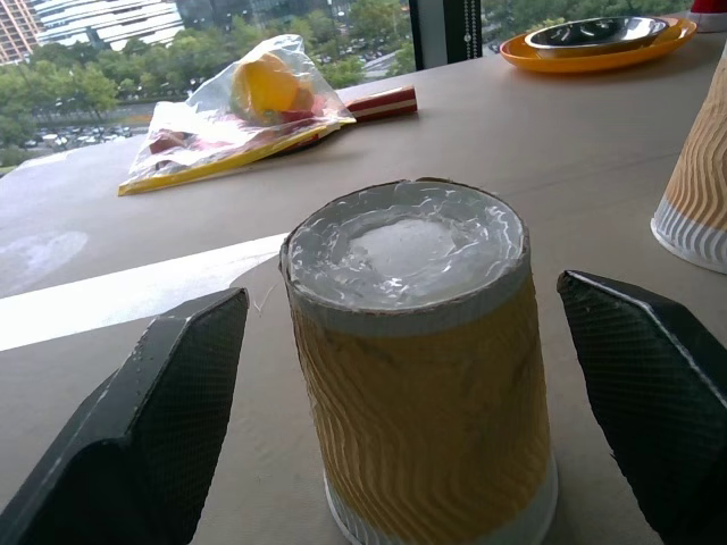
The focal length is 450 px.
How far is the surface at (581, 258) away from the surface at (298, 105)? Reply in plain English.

Approximately 31.9 centimetres.

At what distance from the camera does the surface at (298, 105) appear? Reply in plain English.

Estimated at 43.7 centimetres.

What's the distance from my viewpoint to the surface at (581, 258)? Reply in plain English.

It's roughly 21.5 centimetres from the lens.

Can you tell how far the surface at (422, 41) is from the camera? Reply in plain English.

Looks like 98.0 centimetres.

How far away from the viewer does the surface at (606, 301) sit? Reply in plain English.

The surface at (606, 301) sits about 8.3 centimetres away.

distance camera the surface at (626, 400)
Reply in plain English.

That's 7.7 centimetres.

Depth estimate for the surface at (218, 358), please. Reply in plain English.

8.2 centimetres from the camera.

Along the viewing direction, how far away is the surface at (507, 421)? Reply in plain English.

The depth is 9.5 centimetres.

